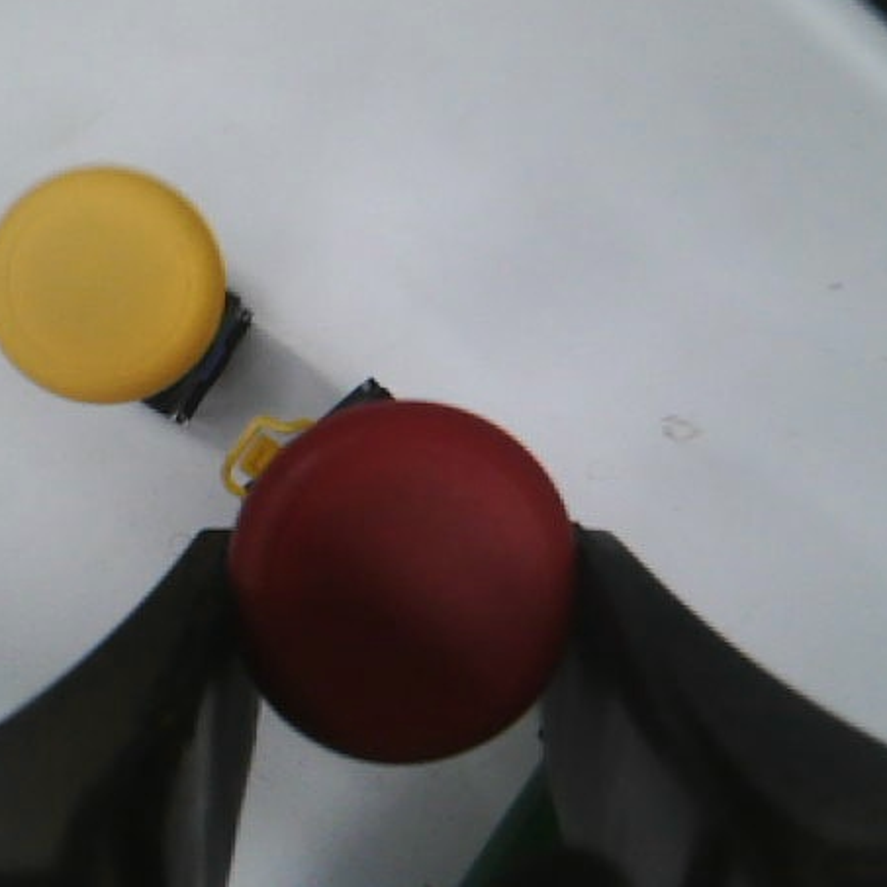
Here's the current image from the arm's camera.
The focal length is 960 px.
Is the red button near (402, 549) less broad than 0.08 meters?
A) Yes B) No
A)
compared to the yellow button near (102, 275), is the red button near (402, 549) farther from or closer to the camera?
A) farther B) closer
B)
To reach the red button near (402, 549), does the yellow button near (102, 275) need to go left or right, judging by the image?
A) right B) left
A)
